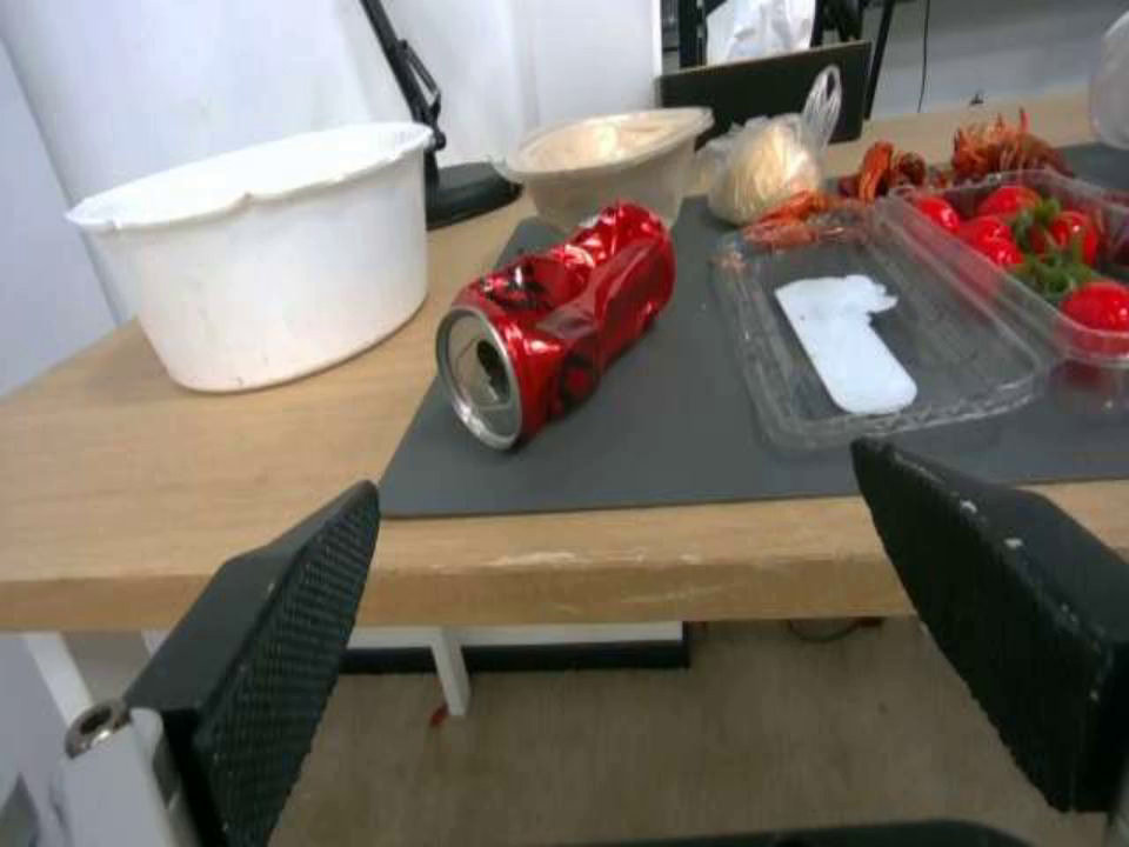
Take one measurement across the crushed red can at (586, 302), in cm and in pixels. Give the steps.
Actual size ≈ 13.8 cm
Edge pixels: (449, 394), (672, 245)
Apparent size = √((672 - 449)² + (394 - 245)²) = 268 px
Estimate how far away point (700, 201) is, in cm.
52.1
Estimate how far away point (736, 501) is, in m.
0.229
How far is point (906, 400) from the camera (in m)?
0.245
